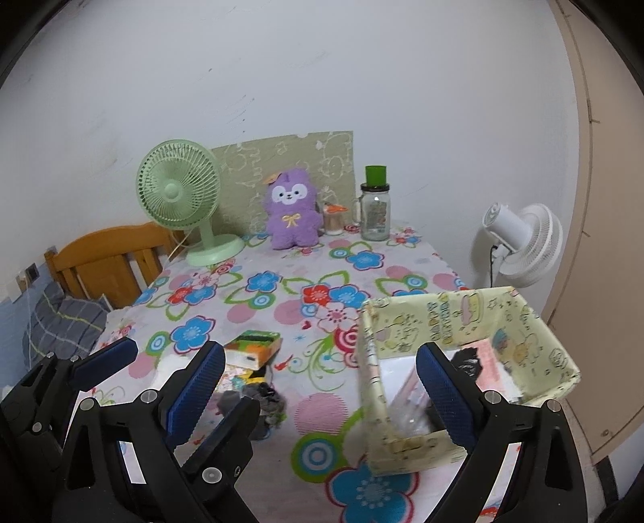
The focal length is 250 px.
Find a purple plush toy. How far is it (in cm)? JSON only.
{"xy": [294, 222], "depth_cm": 59.3}
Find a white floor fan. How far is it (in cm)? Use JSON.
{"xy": [528, 237], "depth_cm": 54.5}
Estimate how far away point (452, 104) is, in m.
0.542
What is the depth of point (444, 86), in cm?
51.4
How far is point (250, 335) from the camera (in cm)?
31.3
